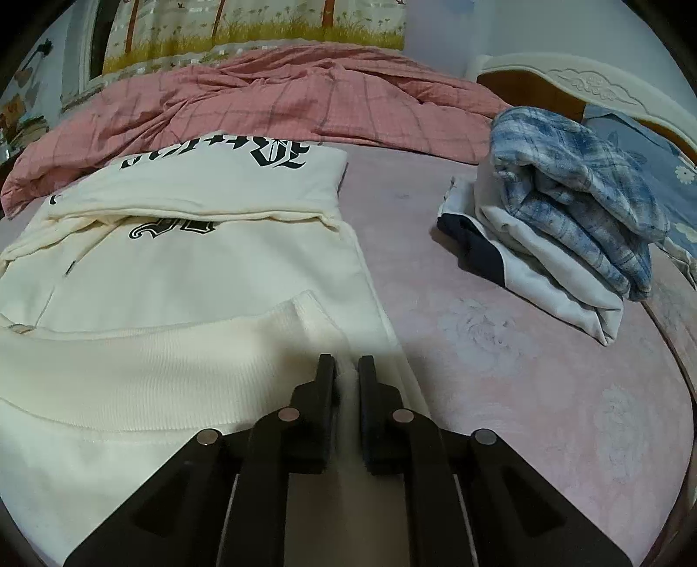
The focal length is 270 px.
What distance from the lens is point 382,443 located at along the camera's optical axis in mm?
68

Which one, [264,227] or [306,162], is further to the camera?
[306,162]

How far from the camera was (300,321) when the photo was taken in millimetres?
128

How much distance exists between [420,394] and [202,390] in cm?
10.0

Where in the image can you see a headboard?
(580, 83)

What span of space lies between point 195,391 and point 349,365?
7.1cm

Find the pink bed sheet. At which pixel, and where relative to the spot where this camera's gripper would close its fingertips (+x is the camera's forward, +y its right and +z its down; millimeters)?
(501,371), offset (9, 92, 10)

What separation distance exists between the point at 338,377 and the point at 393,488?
0.052 meters

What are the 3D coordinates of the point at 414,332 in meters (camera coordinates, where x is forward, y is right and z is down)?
(0.156, 0.040, 0.023)

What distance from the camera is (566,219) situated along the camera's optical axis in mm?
143

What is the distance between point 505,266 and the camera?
0.188 meters

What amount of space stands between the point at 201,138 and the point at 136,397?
1.167 feet

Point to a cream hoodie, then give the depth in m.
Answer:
(183, 279), 0.165 m

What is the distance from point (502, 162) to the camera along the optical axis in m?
0.138

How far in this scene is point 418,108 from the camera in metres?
0.500

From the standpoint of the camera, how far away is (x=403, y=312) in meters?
0.167

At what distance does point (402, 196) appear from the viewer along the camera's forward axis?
31.5 cm

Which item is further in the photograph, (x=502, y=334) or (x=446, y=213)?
(x=446, y=213)

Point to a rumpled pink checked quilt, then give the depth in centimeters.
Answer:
[270, 100], 42.3 centimeters

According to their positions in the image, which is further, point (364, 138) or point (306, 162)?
point (364, 138)

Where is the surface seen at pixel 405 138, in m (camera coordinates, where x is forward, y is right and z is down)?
(0.472, 0.118, -0.316)
